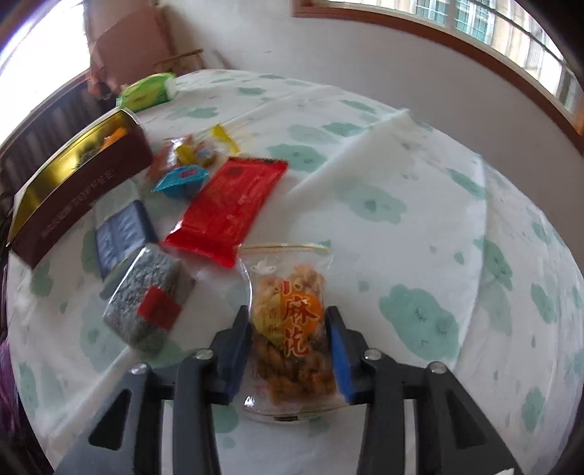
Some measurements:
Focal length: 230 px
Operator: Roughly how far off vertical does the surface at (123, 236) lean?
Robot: 89 degrees
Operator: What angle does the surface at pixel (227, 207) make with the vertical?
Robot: 87 degrees
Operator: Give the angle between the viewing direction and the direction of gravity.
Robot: 36 degrees
